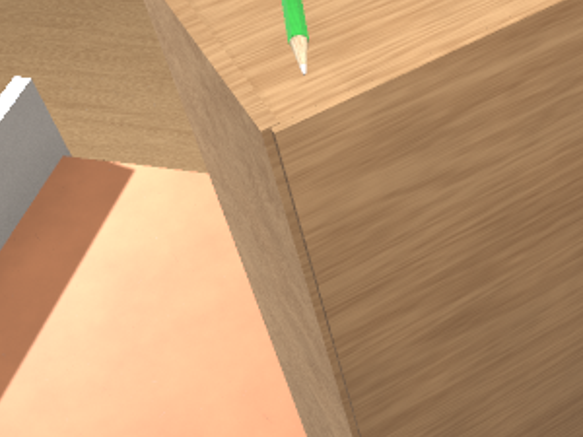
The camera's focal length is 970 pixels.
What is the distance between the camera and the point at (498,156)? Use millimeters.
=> Approximately 428 mm.
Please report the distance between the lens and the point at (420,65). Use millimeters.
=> Approximately 371 mm.
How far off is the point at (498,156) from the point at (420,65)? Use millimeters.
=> Approximately 78 mm.
